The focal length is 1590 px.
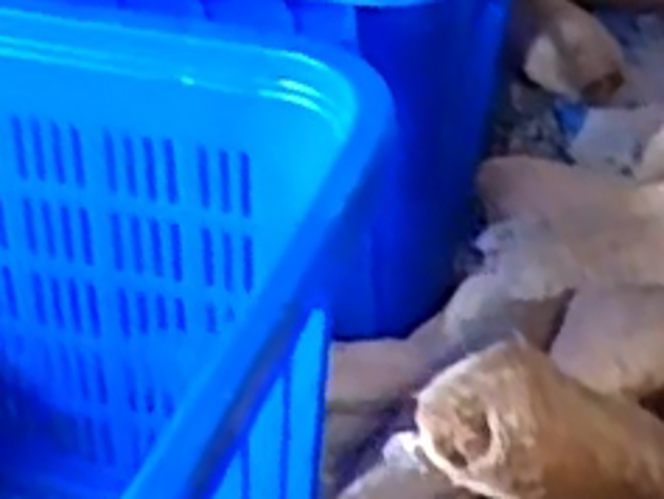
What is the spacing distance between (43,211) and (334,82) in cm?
25.2

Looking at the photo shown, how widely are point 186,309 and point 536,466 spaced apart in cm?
36.4

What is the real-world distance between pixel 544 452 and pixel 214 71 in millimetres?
337

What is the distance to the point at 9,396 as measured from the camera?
1.189 metres

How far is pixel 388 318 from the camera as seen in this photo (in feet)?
4.004

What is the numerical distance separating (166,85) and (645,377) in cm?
35.6

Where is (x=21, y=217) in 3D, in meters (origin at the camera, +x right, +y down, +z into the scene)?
(-0.212, -0.022, 1.083)

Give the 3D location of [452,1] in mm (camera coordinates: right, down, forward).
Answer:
(79, -163, 1046)

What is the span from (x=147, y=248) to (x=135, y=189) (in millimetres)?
48

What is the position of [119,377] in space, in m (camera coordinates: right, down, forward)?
(-0.155, 0.093, 1.160)

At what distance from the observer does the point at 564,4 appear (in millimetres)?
1637

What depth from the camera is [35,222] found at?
108.5 cm

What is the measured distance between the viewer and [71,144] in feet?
3.380

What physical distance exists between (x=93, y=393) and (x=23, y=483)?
10.2 cm

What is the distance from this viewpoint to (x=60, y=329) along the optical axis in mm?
1145

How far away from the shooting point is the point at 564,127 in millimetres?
1583

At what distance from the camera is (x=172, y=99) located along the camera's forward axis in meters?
1.012

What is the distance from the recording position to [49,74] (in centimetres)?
101.5
